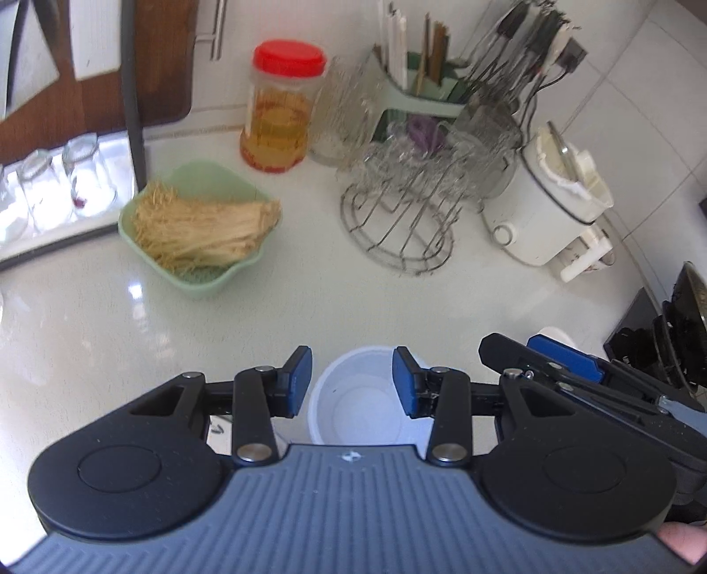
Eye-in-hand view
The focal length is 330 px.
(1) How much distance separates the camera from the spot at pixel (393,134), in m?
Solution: 0.350 m
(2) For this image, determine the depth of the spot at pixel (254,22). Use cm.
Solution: 31.0 cm
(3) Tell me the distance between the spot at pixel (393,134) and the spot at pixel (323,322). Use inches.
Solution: 8.8 in
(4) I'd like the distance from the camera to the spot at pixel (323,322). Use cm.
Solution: 33.5 cm
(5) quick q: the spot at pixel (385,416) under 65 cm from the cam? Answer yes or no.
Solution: Yes
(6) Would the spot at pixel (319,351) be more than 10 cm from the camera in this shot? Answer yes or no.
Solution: Yes
